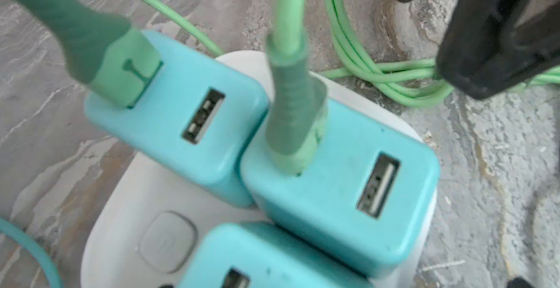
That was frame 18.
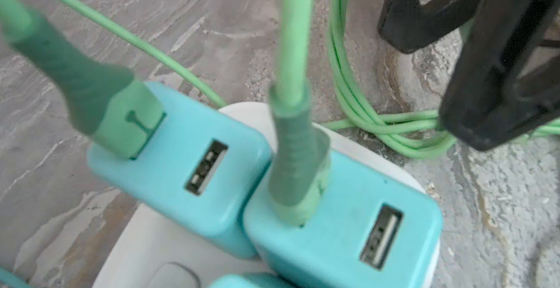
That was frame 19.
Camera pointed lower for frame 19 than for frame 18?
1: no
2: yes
1

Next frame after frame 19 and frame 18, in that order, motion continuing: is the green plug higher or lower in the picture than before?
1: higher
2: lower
1

